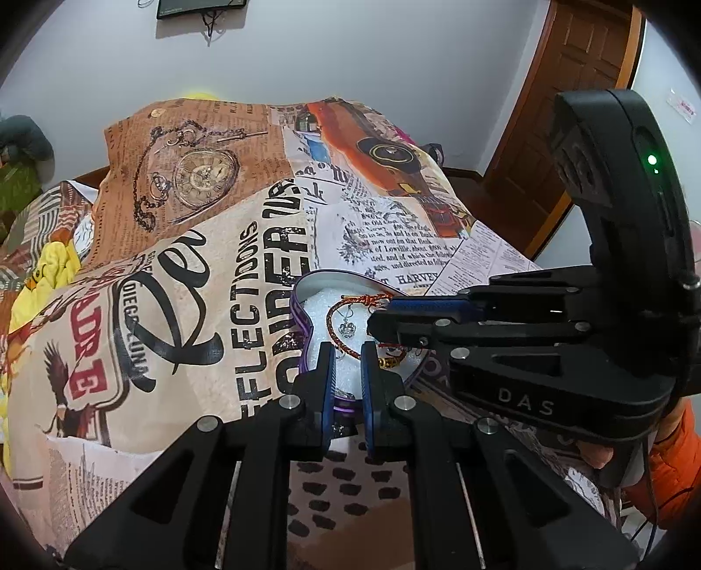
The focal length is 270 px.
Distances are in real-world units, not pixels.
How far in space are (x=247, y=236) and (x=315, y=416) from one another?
0.693 feet

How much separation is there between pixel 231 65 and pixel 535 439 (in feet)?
4.842

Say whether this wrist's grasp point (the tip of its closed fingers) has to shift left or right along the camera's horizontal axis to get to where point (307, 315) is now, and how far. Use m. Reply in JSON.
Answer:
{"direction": "left", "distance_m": 0.026}

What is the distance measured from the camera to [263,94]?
1.031 meters

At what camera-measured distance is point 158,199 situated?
35.7 centimetres

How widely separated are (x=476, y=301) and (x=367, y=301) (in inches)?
3.14

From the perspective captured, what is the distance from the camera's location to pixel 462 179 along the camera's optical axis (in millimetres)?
2013

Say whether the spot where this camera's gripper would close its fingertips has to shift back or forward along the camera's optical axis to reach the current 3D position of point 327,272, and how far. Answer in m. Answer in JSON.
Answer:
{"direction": "forward", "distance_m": 0.060}

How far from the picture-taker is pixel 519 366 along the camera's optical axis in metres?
0.075

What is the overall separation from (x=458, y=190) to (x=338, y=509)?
2.103 metres

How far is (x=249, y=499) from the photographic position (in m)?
0.041

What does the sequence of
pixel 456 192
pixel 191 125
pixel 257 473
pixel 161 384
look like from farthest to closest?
pixel 456 192, pixel 191 125, pixel 161 384, pixel 257 473

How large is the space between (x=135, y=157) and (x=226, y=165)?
7.77 inches

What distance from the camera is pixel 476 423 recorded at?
0.066 m

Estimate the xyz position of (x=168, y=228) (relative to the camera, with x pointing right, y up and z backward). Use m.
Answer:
(-0.297, 0.087, -0.357)

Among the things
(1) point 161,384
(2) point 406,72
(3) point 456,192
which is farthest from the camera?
(3) point 456,192

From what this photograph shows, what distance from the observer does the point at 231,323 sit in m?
0.181

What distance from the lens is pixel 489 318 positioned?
0.437 ft

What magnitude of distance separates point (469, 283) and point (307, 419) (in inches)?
9.02

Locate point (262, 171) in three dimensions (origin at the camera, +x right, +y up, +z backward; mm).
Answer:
(-148, 185, -405)

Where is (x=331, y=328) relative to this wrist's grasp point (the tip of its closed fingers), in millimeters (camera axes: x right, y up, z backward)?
(-12, 7, -32)

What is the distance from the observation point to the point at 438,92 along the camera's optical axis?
1.324 m

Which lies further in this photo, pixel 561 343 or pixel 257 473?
pixel 561 343

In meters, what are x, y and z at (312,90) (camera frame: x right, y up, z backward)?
(-0.198, 0.976, -1.115)

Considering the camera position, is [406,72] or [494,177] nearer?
[406,72]

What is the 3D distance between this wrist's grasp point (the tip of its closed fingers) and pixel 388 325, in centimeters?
2.6

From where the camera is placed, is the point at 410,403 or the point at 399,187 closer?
the point at 410,403
